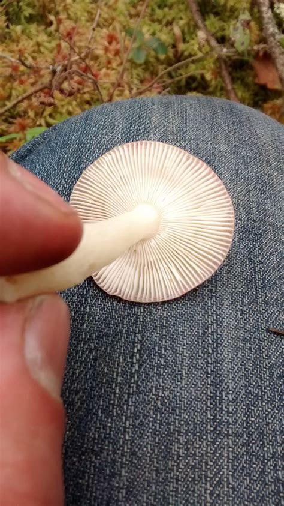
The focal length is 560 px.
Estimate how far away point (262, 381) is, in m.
0.28
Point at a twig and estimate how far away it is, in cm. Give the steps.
Position in the image: (169, 70)
Opposite edges: (132, 95), (211, 51)
Size in pixels = sqrt((211 - 132)^2 + (95 - 51)^2) = 90 px
Physical size ≈ 7.0 cm
Distance = focal length * physical size / size in pixels = 560 * 7.0 / 90 = 43.6 cm
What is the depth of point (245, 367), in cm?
28.5
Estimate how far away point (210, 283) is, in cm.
30.1
